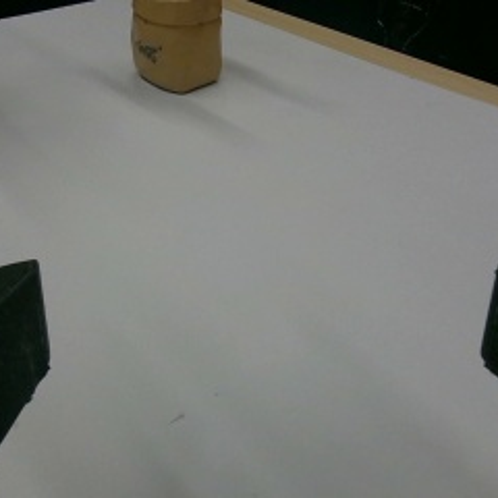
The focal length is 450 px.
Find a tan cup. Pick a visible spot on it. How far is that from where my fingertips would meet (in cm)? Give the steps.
Where the fingertips would meet: pixel (261, 274), depth ≈ 11.2 cm
Tan cup: pixel (175, 25), depth ≈ 35.7 cm
Ahead = object depth − fingertip depth = 35.7 − 11.2 = 24.5 cm
Right of the fingertips ≈ -4.9 cm
Down from the fingertips ≈ -18.3 cm
Straight-line distance = √(ahead² + right² + down²) = √(24.5² + (-4.9)² + (-18.3)²) = 31.0 cm
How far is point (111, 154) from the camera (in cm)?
32.6
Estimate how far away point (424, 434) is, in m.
0.180
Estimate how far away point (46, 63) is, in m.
0.442
